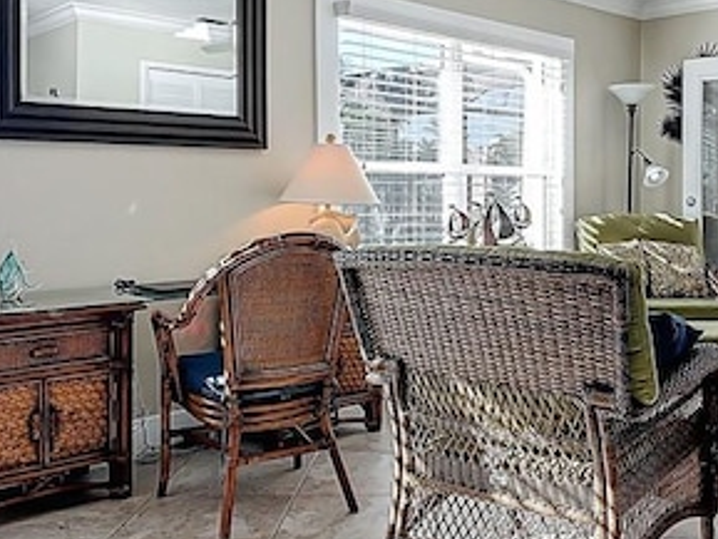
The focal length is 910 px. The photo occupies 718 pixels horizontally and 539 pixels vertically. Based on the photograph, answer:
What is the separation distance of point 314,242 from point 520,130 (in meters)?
2.95

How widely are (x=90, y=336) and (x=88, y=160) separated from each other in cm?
84

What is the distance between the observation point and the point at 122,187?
3.90 metres

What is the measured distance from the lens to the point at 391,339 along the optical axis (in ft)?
7.81

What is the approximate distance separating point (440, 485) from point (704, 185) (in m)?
4.29

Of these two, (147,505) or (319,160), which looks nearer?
(147,505)

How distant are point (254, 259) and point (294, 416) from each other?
58 cm

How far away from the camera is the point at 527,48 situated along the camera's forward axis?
5.50 m

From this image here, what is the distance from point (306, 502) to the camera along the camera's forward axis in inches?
132

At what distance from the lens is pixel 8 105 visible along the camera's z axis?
3.55m

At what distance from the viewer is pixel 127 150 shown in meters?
3.90

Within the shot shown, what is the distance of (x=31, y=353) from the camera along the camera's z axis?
10.5 ft

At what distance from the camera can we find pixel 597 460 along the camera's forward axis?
209 cm

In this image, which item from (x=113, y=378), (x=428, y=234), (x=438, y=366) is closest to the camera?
(x=438, y=366)

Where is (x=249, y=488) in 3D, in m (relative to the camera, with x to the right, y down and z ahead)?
(-0.39, 0.80, 3.56)

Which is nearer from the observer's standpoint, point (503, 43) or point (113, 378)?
point (113, 378)

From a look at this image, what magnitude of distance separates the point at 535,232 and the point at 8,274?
3461 millimetres

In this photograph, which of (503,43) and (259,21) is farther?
(503,43)

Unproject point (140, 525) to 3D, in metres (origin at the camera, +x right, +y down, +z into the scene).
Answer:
(-0.71, 0.83, 3.21)

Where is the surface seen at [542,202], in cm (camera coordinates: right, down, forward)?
(121, -44, 585)

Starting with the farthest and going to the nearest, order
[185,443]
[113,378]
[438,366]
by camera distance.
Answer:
[185,443]
[113,378]
[438,366]

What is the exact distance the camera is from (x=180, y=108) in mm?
4018

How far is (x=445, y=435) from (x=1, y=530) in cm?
162
